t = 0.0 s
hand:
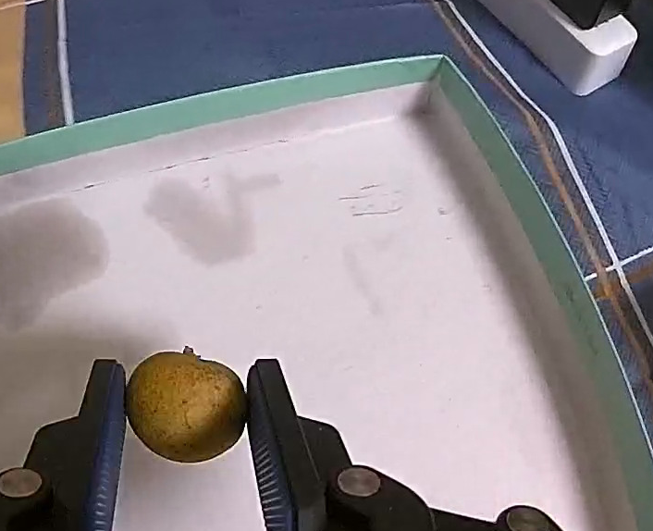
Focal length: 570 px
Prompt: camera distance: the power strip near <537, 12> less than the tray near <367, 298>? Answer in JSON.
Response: {"result": false}

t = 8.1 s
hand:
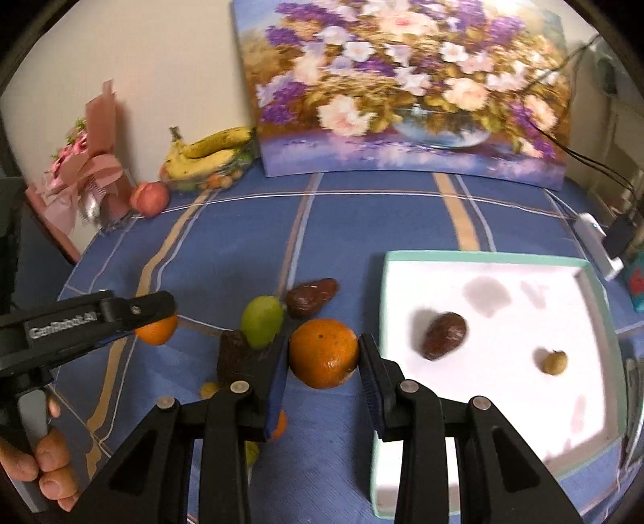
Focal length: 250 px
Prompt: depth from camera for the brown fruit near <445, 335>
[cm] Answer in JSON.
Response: {"result_cm": 17.7}

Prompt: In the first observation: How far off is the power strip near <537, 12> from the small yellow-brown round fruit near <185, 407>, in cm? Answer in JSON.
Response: {"result_cm": 25.5}

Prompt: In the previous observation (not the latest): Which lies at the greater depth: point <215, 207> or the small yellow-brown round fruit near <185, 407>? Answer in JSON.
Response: {"result": "point <215, 207>"}

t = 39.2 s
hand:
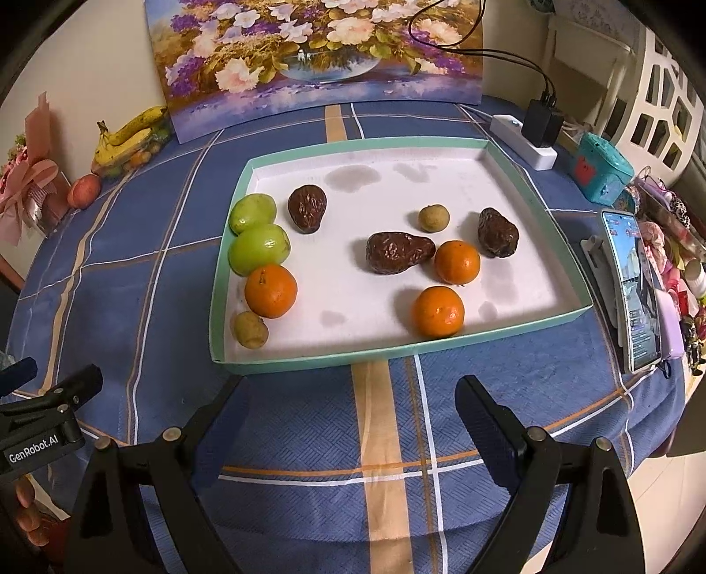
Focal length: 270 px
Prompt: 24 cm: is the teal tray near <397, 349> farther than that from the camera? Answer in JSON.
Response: {"result": false}

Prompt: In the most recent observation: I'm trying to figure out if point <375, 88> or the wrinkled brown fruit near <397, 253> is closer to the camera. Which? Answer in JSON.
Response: {"result": "wrinkled brown fruit near <397, 253>"}

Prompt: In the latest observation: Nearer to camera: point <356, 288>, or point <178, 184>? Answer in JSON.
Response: {"result": "point <356, 288>"}

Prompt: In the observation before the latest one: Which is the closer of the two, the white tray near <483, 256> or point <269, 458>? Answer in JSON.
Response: {"result": "point <269, 458>"}

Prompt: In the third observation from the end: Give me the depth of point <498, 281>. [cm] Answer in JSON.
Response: {"result_cm": 20.4}

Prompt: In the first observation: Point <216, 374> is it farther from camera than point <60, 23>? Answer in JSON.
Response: {"result": false}

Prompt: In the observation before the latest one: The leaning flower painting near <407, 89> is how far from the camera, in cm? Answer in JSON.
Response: {"result_cm": 27.7}

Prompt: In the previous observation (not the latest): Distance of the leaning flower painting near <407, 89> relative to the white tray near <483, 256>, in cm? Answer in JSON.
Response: {"result_cm": 27.1}

